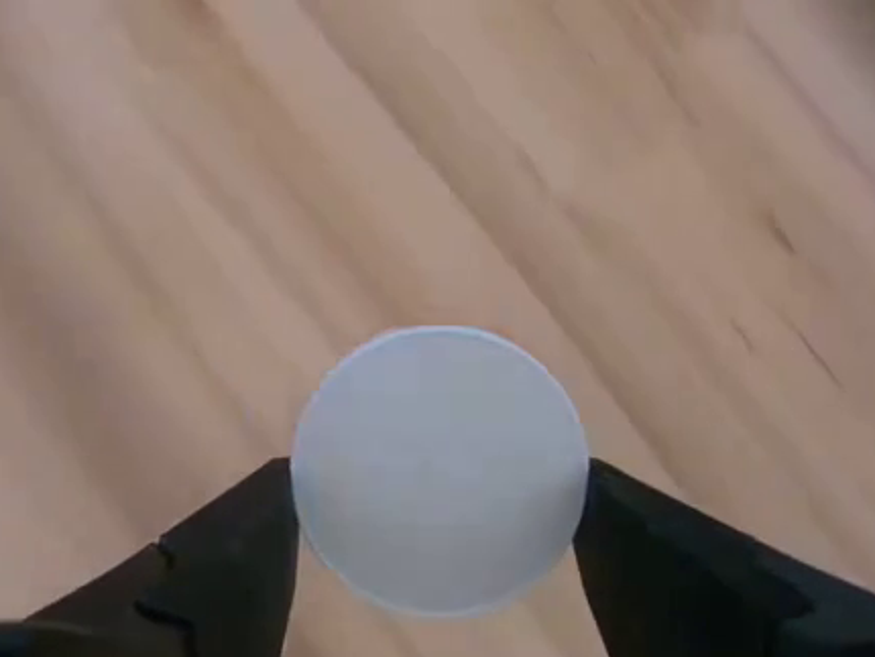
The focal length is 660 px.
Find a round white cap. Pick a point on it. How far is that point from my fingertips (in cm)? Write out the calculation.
Where the fingertips would meet: at (445, 483), depth ≈ 10.9 cm
Round white cap: at (440, 446), depth ≈ 9.8 cm
Ahead = object depth − fingertip depth = 9.8 − 10.9 = -1.1 cm
Right of the fingertips ≈ -0.2 cm
Down from the fingertips ≈ -0.7 cm
Straight-line distance = √(ahead² + right² + down²) = √((-1.1)² + (-0.2)² + (-0.7)²) = 1.3 cm
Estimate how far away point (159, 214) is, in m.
0.205
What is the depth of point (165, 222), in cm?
20.5
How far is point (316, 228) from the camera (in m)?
0.201
